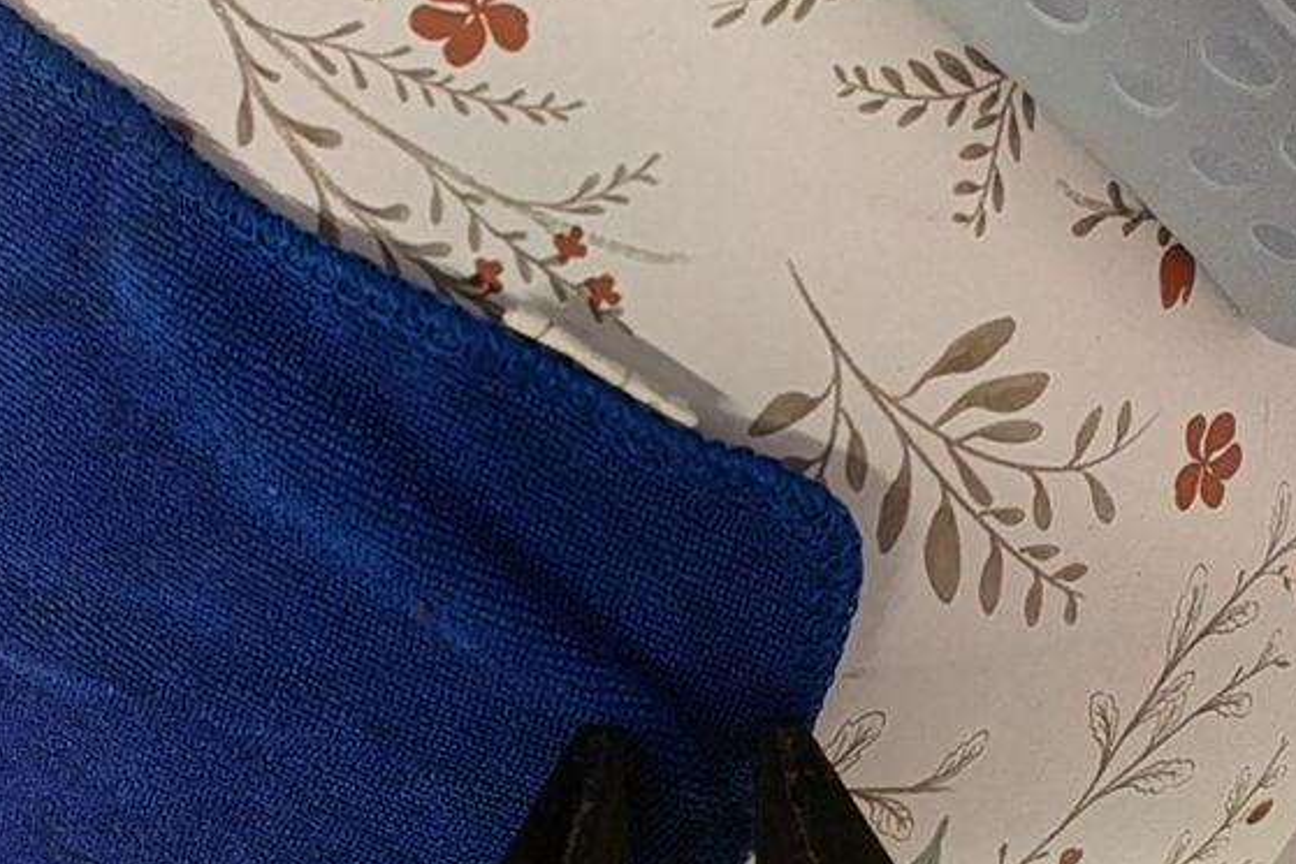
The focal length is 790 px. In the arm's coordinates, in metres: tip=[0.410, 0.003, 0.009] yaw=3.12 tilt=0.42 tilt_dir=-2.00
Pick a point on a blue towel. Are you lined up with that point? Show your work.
Blue towel: at (302, 552)
Where the gripper would land: (690, 750)
Error right in the picture ≈ -0.047 m
Error up in the picture ≈ 0.030 m
Picture right, in the arm's axes = (cos(yaw), sin(yaw)) = (cos(3.12), sin(3.12)) = (-1.000, 0.022)
Picture up, in the arm's axes = (-sin(yaw), cos(yaw)) = (-0.022, -1.000)
Move = error right · picture right + error up · picture up = -0.047 · (-1.000, 0.022) + 0.030 · (-0.022, -1.000) = (0.046, -0.031) m
New position = tip + move = (0.410, 0.003) + (0.046, -0.031) = (0.456, -0.028) m
Distance to move = √(0.046² + (-0.031)²) = 0.055 m
Lined up (within 0.02 m)? 0.055 ≥ 0.02, so no
